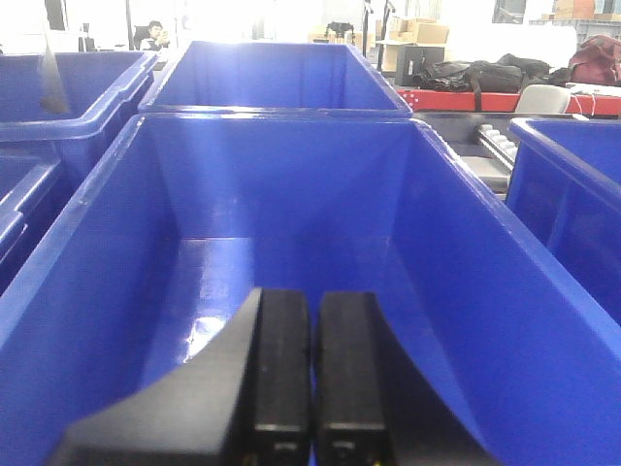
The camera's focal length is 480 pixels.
> How far is the empty blue bin at (282, 185) from where the picture was taken?
(A) 90.2 centimeters
(B) 201.9 centimeters
(C) 60.3 centimeters
(D) 135.0 centimeters
C
> In three-dimensional space, how far apart are the surface at (102, 197) and the empty blue bin at (282, 185)?
(A) 13.1 centimeters
(B) 25.4 centimeters
B
> is the surface at (602, 186) further away than 30 centimeters from cam
(A) Yes
(B) No
A
> So how far is the surface at (561, 188) from the surface at (333, 418)?
(A) 35.8 centimeters
(B) 74.9 centimeters
(C) 51.8 centimeters
C
> Measure the surface at (541, 173) to the surface at (67, 395), straight line.
(A) 28.0 centimeters
(B) 8.5 centimeters
(C) 15.4 centimeters
(D) 51.0 centimeters
D
> How much distance separates the camera from the surface at (561, 188)?
(A) 51.1 centimeters
(B) 25.9 centimeters
A
> Straight-line distance, the surface at (217, 327) to the surface at (602, 186)?
(A) 87.6 centimeters
(B) 58.2 centimeters
(C) 38.7 centimeters
C
